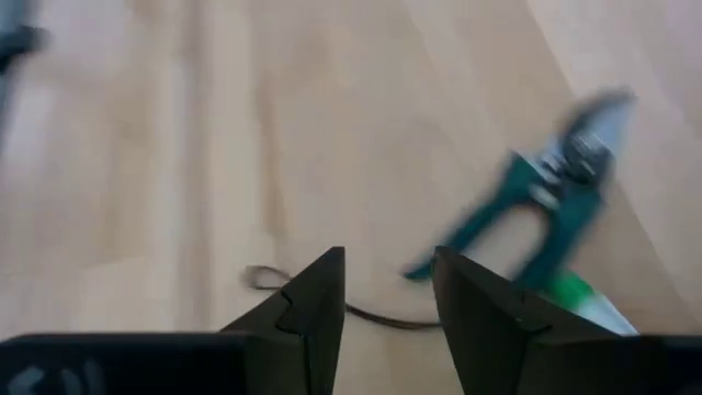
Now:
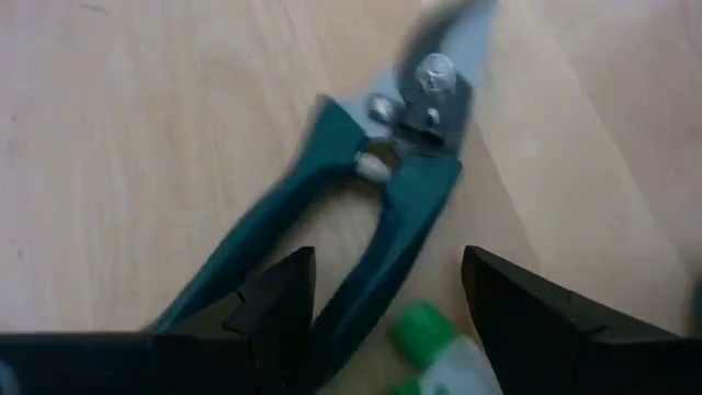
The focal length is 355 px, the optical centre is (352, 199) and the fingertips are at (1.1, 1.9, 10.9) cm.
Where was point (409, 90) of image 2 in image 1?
[568, 152]
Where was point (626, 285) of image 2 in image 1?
out of view
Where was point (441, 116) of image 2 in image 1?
[593, 170]
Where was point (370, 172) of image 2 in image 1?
[546, 202]
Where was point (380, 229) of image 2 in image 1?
[552, 235]
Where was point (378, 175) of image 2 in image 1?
[552, 204]
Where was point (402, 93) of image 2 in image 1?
[563, 153]
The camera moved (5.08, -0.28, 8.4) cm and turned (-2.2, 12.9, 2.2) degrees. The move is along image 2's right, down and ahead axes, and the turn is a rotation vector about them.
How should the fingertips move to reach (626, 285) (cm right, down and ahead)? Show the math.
Same point in image 1: out of view, so can't triangulate
Depth: about 11.5 cm
Right of the camera = (x - centre x) * depth / focal length = (626 - 352) * 11.5 / 355 = 8.9 cm
Down from the camera = (y - centre y) * depth / focal length = (285 - 199) * 11.5 / 355 = 2.8 cm
Offset = (right, down, depth) - fingertips = (8.9, 2.8, 11.5) - (1.1, 1.9, 10.9) = (7.8, 0.9, 0.6) cm
Is that point where the fingertips would close? no
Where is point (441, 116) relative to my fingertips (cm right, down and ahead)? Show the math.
Same point in image 1: (593, 170)
Lens distortion: too large to triangulate
Depth: about 12.0 cm
Right of the camera = (x - centre x) * depth / focal length = (441 - 352) * 12.0 / 355 = 3.0 cm
Down from the camera = (y - centre y) * depth / focal length = (116 - 199) * 12.0 / 355 = -2.8 cm
Offset = (right, down, depth) - fingertips = (3.0, -2.8, 12.0) - (1.1, 1.9, 10.9) = (1.9, -4.7, 1.1) cm
Is that point where the fingertips would close? no
